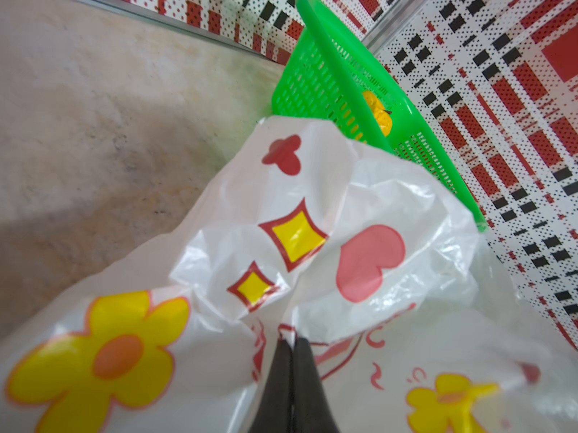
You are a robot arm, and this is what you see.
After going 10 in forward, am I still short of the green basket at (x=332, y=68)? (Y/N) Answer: N
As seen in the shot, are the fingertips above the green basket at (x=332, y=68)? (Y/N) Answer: N.
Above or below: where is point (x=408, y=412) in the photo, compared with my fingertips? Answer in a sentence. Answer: In the photo, point (x=408, y=412) is below the fingertips.
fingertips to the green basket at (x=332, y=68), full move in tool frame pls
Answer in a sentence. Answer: The fingertips will meet the green basket at (x=332, y=68) after a gripper-frame move of 32 mm right, 97 mm up and 152 mm forward.
